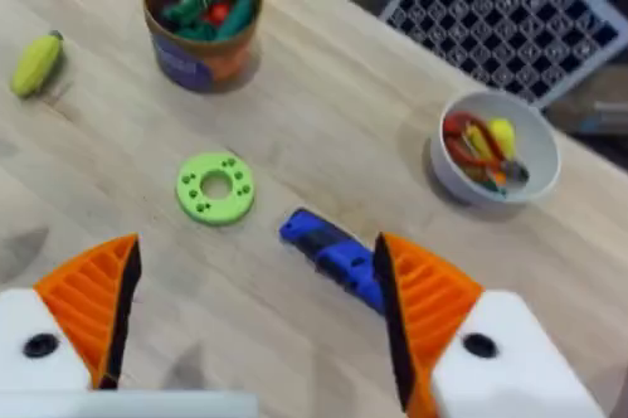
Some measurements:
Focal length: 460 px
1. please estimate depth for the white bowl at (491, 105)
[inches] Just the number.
22.5
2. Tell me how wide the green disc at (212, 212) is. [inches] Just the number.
3.5
